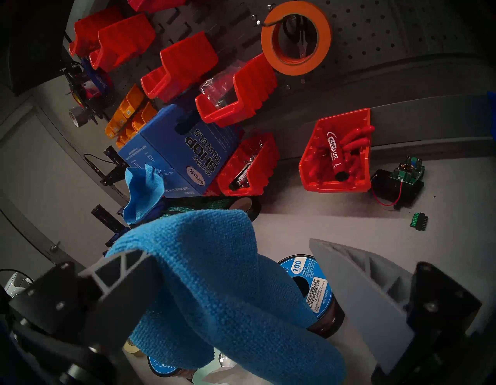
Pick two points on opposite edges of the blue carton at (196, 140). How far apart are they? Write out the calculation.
Actual size ~ 18.1 cm
Edge pixels: (162, 108), (222, 165)
Size in the image = sqrt((222 - 162)**2 + (165 - 108)**2) = 83 px
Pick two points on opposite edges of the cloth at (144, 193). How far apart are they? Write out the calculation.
Actual size ~ 6.5 cm
Edge pixels: (129, 193), (162, 195)
Size in the image = sqrt((162 - 129)**2 + (195 - 193)**2) = 33 px
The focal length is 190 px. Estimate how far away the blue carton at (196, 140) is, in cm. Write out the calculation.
Distance = focal length * actual size / size in the image = 190 * 18.1 / 83 = 41.4 cm
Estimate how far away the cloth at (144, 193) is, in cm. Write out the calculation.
Distance = focal length * actual size / size in the image = 190 * 6.5 / 33 = 37.4 cm
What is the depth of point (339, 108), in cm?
36.7
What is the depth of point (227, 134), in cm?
48.3
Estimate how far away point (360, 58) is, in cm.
28.2
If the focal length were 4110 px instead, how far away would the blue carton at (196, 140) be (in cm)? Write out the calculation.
Distance = focal length * actual size / size in the image = 4110 * 18.1 / 83 = 896.3 cm
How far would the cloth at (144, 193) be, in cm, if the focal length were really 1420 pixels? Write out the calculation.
Distance = focal length * actual size / size in the image = 1420 * 6.5 / 33 = 279.7 cm
